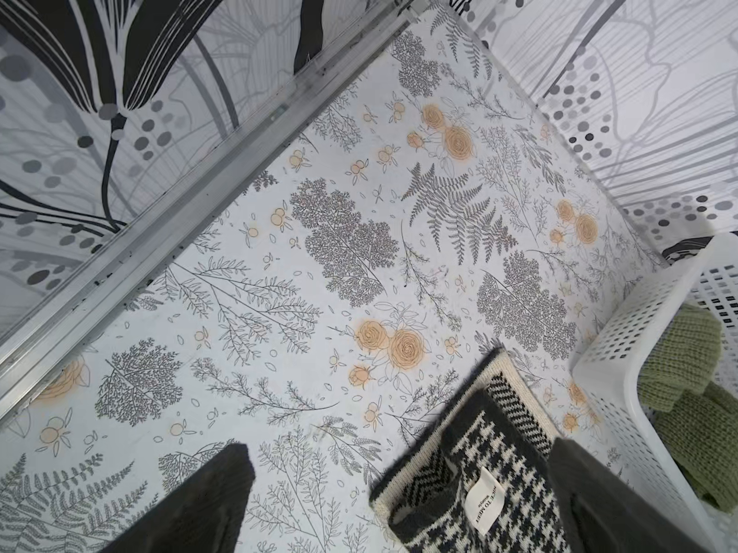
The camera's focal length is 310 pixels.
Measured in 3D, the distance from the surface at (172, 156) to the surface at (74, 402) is 206mm.
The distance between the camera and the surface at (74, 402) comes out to 263mm.
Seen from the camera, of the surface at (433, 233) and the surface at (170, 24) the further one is the surface at (433, 233).
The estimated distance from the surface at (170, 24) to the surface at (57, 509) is 341mm.
